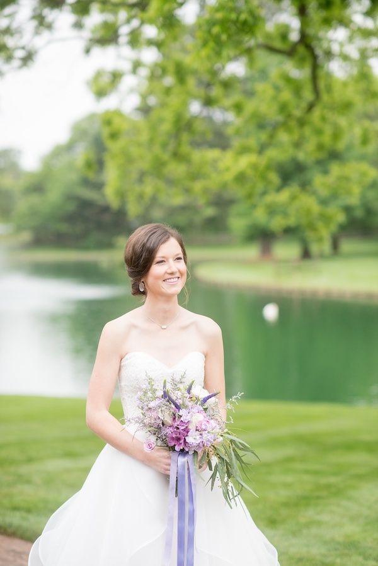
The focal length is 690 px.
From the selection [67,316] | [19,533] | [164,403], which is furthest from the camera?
[67,316]

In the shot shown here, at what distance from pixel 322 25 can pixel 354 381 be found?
835 cm

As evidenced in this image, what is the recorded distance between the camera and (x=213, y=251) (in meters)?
54.3

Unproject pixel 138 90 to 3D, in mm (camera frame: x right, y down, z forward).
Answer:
(-894, -3387, 12203)

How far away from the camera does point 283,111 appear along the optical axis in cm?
1194

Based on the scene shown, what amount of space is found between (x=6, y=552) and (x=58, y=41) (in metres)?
7.35

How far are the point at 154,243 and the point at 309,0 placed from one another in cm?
637

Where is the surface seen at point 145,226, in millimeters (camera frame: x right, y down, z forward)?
(-199, -258, 3186)

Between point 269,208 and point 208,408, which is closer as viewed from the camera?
point 208,408

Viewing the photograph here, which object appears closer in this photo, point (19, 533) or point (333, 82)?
point (19, 533)

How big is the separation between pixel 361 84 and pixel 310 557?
9.50 meters

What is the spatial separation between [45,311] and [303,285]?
462 inches

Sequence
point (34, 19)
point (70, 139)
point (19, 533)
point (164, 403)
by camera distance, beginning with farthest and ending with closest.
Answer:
point (70, 139) > point (34, 19) > point (19, 533) > point (164, 403)

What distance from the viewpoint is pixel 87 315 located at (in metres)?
25.0

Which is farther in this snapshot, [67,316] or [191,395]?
[67,316]

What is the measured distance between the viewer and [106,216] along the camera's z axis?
58406 millimetres

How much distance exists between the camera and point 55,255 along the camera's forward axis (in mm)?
56906

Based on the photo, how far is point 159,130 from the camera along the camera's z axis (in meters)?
12.4

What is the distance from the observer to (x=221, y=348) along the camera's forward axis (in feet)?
10.6

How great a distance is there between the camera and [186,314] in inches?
127

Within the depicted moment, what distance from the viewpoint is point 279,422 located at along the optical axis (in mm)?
9305

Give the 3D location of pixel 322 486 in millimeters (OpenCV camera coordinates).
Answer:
(1241, 1902, 6449)

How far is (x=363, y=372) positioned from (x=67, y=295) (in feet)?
58.8
